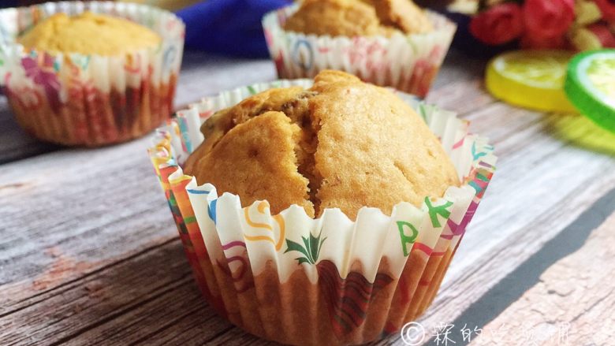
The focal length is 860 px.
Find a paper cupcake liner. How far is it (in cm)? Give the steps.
Position in the image: (362, 53)
Endpoints: (267, 44), (442, 60)
Span in pixels = sqrt((442 - 267)^2 + (60 - 44)^2) = 176 px
Actual span: about 6.4 cm
Distance from the camera = focal length * actual span / span in pixels = 860 * 6.4 / 176 = 31.3 cm
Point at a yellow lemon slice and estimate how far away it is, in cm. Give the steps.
Position in the image: (531, 79)
Endpoints: (486, 72), (563, 84)
Span in pixels = sqrt((563 - 486)^2 + (84 - 72)^2) = 78 px
Actual span: about 3.1 cm
Distance from the camera = focal length * actual span / span in pixels = 860 * 3.1 / 78 = 34.2 cm
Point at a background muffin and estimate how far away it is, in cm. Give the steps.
Position in the image: (85, 35)
Endpoints: (20, 35), (159, 36)
Span in pixels = sqrt((159 - 20)^2 + (36 - 35)^2) = 139 px
Actual span: about 4.8 cm
Distance from the camera = focal length * actual span / span in pixels = 860 * 4.8 / 139 = 29.7 cm
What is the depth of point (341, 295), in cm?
21.4
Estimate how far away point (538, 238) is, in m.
0.259
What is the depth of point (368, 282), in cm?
21.4
